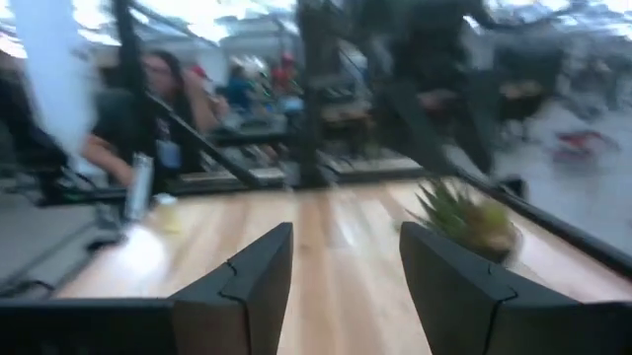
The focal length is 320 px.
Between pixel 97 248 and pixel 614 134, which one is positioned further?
pixel 614 134

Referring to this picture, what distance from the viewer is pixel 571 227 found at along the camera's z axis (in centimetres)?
50.8

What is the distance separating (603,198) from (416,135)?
3.443m

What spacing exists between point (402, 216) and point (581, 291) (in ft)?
0.930

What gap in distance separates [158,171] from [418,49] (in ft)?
2.221

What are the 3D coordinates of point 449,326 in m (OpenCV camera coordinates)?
(0.031, 0.035, 0.075)

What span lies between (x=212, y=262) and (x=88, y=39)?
157.21 inches

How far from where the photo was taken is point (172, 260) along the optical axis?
49.6cm

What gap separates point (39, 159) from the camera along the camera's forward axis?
2.335 feet

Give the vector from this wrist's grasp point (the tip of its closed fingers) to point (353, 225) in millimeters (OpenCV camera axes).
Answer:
(56, 65, 480)

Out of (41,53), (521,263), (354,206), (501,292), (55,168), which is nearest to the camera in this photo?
(501,292)

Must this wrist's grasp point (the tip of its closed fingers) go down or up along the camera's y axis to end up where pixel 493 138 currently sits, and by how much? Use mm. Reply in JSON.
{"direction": "up", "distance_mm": 46}

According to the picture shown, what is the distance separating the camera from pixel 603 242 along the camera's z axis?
45.8 centimetres

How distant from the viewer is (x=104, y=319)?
0.116 feet

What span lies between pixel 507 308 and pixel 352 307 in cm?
34.7

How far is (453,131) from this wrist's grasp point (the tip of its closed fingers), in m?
0.184

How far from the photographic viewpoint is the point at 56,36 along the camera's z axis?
3.203 metres

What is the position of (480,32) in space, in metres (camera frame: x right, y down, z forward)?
(0.117, -0.106, 0.228)

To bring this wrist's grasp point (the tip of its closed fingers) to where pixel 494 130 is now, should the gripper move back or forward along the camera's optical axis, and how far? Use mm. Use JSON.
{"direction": "forward", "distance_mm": 107}

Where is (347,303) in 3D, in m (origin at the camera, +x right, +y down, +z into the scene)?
(0.036, 0.148, 0.385)

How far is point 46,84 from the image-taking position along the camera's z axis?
321.4 centimetres

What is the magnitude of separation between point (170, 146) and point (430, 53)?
68.2 cm

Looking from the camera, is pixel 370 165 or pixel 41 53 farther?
pixel 41 53

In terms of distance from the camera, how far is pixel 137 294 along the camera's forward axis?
0.418 m

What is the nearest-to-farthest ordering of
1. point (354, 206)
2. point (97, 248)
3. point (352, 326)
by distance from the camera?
point (352, 326) < point (97, 248) < point (354, 206)

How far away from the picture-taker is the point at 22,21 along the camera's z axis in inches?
120.31
